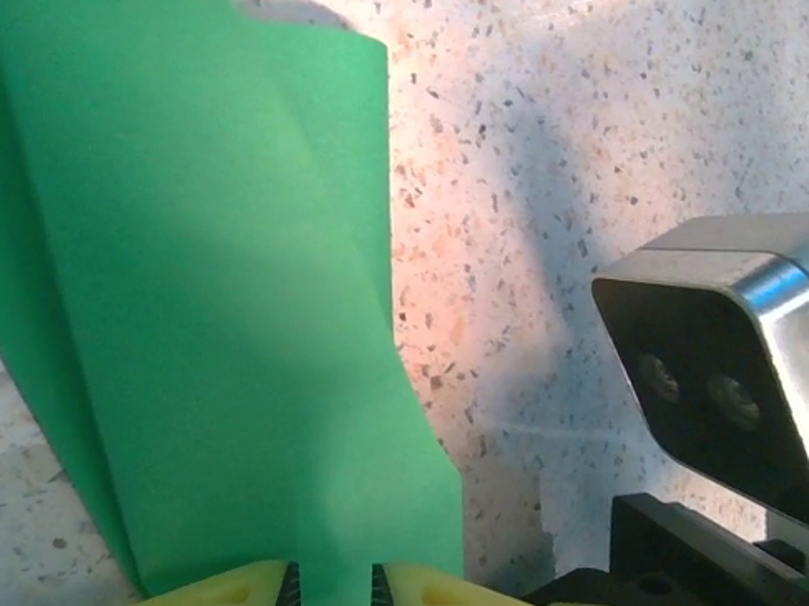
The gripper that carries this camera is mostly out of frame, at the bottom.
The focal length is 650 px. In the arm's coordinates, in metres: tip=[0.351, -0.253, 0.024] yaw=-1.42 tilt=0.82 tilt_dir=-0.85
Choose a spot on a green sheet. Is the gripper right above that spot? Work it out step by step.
Green sheet: pixel (145, 170)
Going straight down, the gripper lands at: (296, 574)
Gap right in the image: about -0.024 m
Gap up in the image: about 0.058 m
Image right, in the arm's axes = (cos(yaw), sin(yaw)) = (cos(-1.42), sin(-1.42)) = (0.150, -0.989)
Image up, in the arm's axes = (-sin(yaw), cos(yaw)) = (0.989, 0.150)
Move = gap right * image right + gap up * image up = -0.024 * (0.150, -0.989) + 0.058 * (0.989, 0.150) = (0.054, 0.032) m
Target = tip + move = (0.351, -0.253) + (0.054, 0.032) = (0.405, -0.221) m
Distance to move = sqrt(0.054^2 + 0.032^2) = 0.063 m
Lined up (within 0.02 m)? 0.063 >= 0.02, so no
